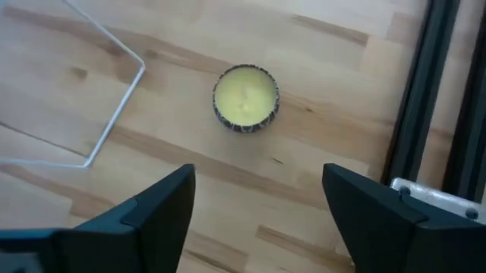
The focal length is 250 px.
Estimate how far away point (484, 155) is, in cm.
21.5
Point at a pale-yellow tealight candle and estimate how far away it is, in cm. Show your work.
Pixel: (245, 98)
Opposite edges: (246, 64), (246, 132)
Apparent span = 132 - 64 = 68 px
True span ≈ 6.2 cm
Depth = focal length × true span / apparent span = 250 × 6.2 / 68 = 22.8 cm
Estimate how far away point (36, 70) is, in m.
0.274
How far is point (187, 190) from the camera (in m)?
0.092
